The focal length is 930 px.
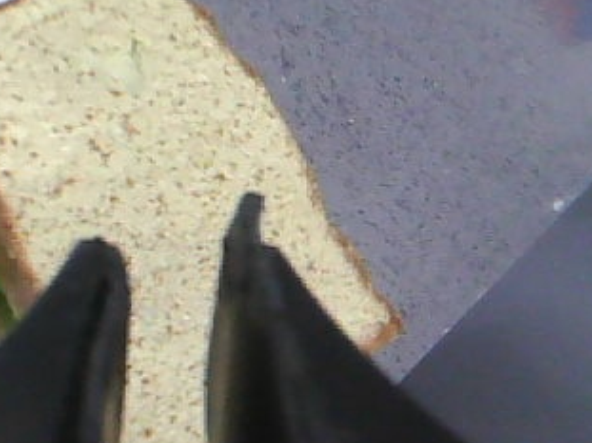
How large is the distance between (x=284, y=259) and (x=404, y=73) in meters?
0.40

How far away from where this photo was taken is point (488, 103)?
563 mm

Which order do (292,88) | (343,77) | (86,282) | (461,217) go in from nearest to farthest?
(86,282) → (292,88) → (343,77) → (461,217)

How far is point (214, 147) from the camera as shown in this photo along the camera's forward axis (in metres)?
0.28

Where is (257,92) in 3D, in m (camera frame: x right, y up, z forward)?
(-0.012, 0.042, 0.303)

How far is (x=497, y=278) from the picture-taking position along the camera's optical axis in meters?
0.51

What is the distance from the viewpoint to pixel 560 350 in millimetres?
1093

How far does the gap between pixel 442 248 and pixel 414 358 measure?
0.224 ft

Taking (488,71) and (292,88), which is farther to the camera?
(488,71)

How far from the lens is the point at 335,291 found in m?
0.30

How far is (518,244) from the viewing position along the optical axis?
0.53 metres

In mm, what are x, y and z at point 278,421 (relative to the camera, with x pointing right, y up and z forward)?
(-2, -18, 89)

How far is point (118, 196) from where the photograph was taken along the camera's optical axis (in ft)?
0.83

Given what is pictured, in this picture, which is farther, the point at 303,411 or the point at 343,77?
the point at 343,77

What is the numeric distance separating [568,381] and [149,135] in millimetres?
921

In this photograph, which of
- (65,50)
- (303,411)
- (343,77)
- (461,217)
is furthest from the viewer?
(461,217)

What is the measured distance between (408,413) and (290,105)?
34.5 centimetres

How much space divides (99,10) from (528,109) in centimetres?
38.5

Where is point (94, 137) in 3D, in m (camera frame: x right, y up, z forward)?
(-0.056, 0.023, 0.255)

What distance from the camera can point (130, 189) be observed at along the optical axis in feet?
0.85

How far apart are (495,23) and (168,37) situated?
371 mm

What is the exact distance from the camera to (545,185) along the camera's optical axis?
58.1 centimetres

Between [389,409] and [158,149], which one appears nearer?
[389,409]
